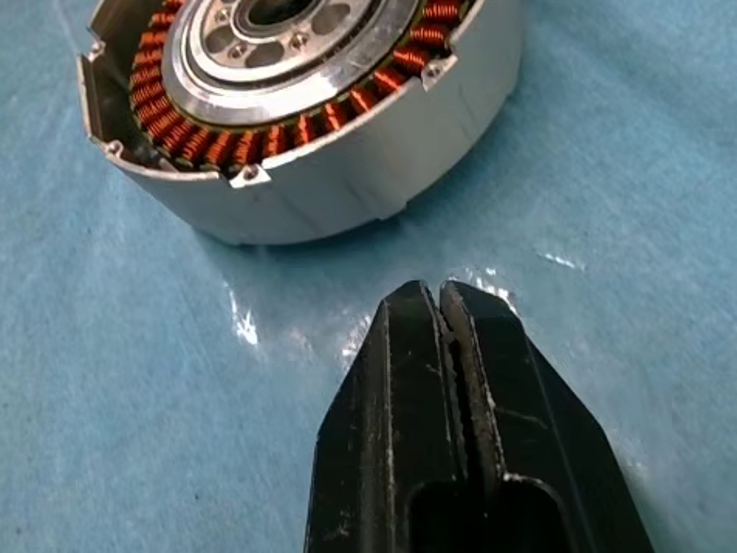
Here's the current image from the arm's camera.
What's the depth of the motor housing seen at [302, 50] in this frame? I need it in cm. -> The camera is 12.0 centimetres from the motor housing seen at [302, 50].
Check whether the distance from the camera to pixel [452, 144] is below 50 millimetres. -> Nope.
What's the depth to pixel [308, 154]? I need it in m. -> I'd say 0.100 metres.
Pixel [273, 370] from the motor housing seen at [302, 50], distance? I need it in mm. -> About 64 millimetres.
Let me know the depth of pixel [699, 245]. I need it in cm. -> Approximately 10.3 centimetres.
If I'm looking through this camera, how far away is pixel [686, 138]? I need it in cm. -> About 11.1 centimetres.
